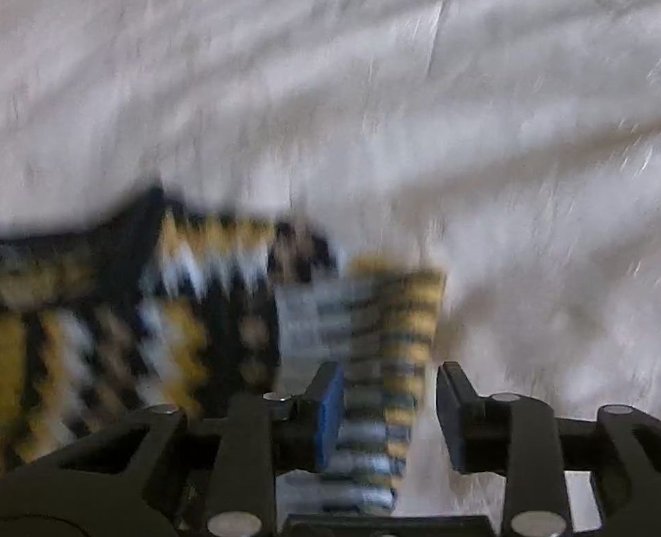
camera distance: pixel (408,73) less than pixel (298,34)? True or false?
True.
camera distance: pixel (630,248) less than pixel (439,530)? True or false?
False.
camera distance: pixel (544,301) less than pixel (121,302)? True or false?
True.
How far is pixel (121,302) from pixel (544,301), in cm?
19.4
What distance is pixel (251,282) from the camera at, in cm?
22.9
